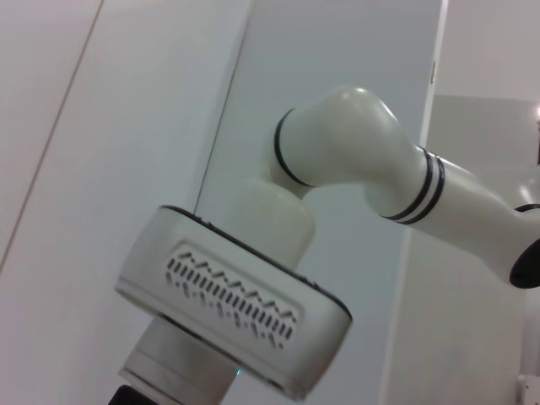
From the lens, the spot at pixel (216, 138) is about 97.5 centimeters away.
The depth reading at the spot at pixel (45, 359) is 64.2 centimeters.
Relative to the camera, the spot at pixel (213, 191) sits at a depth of 94.5 centimeters.
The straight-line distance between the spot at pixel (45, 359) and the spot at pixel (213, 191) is 41.2 centimeters.
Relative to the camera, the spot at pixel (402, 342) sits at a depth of 154.7 centimeters.
